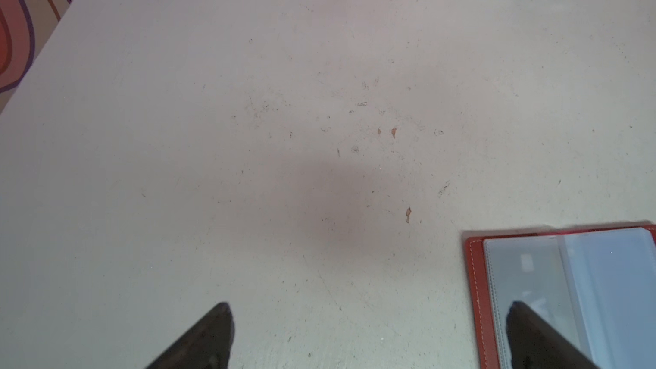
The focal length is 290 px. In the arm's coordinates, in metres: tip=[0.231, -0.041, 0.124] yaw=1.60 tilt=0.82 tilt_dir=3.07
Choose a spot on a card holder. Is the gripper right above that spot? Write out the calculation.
Card holder: pixel (598, 282)
Going straight down, the gripper lands at: (353, 292)
Gap right in the image ≈ 0.174 m
Gap up in the image ≈ 0.004 m
Image right, in the arm's axes = (cos(yaw), sin(yaw)) = (cos(1.60), sin(1.60)) = (-0.029, 1.000)
Image up, in the arm's axes = (-sin(yaw), cos(yaw)) = (-1.000, -0.029)
Move = gap right × image right + gap up × image up = 0.174 × (-0.029, 1.000) + 0.004 × (-1.000, -0.029) = (-0.009, 0.174) m
Goal = tip + move = (0.231, -0.041) + (-0.009, 0.174) = (0.222, 0.133) m
Length of the move = √((-0.009)² + 0.174²) = 0.174 m
Lined up (within 0.02 m)? 0.174 ≥ 0.02, so no
